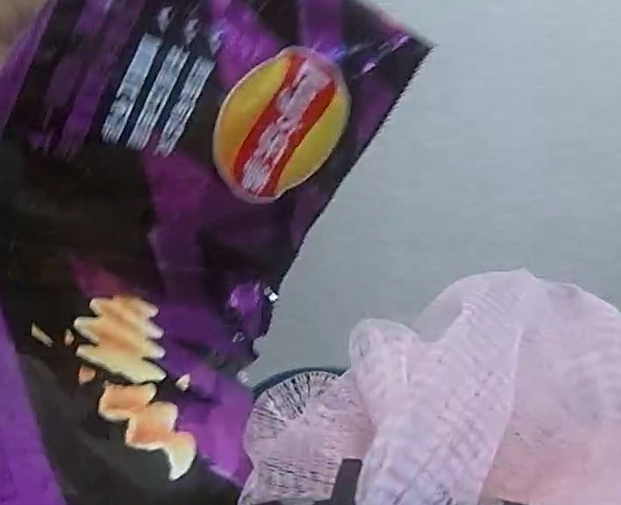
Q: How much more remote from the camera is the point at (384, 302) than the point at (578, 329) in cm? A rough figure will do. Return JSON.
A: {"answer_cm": 57}
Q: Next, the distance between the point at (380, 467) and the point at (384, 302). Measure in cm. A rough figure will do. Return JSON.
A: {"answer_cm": 61}
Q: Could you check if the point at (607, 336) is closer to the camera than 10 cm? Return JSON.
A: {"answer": false}
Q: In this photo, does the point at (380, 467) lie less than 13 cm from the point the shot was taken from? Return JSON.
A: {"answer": true}
